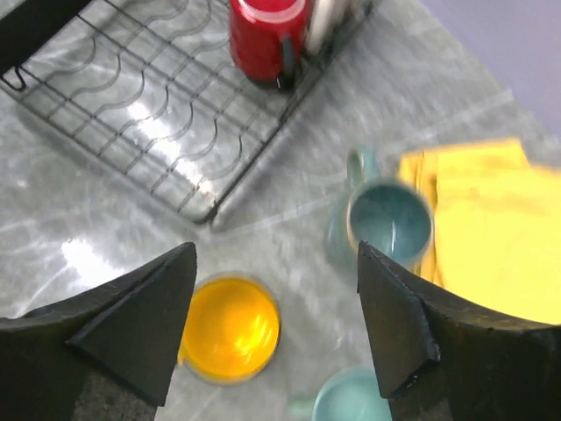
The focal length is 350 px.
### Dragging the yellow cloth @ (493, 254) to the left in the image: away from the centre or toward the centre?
Toward the centre.

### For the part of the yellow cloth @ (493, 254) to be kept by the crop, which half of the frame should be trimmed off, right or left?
Left.

